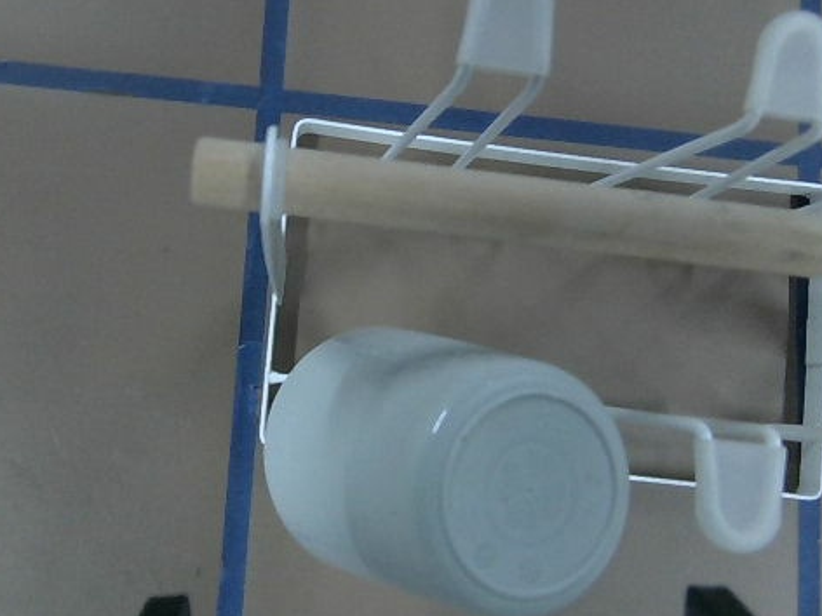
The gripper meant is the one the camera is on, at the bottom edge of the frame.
Which one, up or down in the camera frame, makes the tool point straight at the IKEA cup at (448, 474)? up
Relative to the gripper, is the rack at (540, 159) on the left? no
Along the line the hand is pointing, how far ahead of the fingertips does the rack at (540, 159) lie? 7.3in
